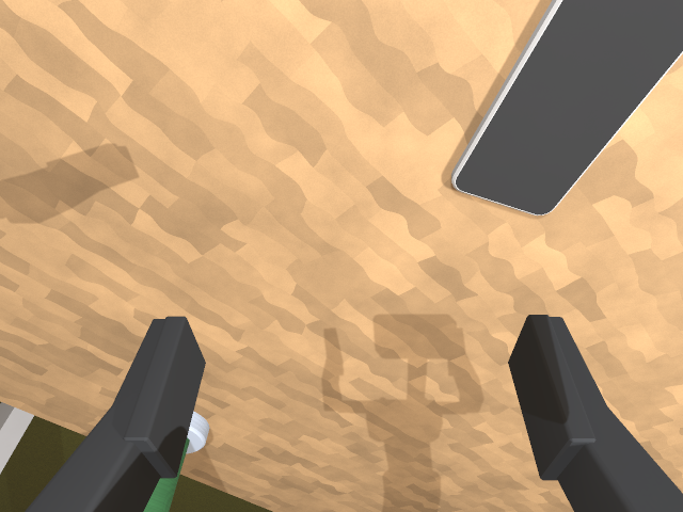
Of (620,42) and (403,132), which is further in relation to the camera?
(403,132)

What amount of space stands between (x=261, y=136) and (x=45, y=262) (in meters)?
0.225

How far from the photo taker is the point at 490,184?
286mm

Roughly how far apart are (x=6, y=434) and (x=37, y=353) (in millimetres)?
1611

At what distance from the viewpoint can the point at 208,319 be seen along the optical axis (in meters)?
0.411

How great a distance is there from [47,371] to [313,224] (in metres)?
0.363

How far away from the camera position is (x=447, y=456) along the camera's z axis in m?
0.568

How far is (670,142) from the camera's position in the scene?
26.9 cm

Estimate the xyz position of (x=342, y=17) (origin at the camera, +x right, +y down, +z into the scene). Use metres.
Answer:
(0.000, -0.121, 0.234)

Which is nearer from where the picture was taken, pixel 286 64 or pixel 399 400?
pixel 286 64

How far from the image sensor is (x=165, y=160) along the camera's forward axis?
0.299 meters

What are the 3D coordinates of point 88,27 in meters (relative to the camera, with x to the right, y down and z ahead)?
(-0.134, -0.121, 0.245)

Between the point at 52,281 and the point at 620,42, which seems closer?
the point at 620,42

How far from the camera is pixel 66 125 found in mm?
286

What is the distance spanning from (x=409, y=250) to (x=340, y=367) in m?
0.166

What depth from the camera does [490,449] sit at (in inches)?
21.62

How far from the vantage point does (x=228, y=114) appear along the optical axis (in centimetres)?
27.5
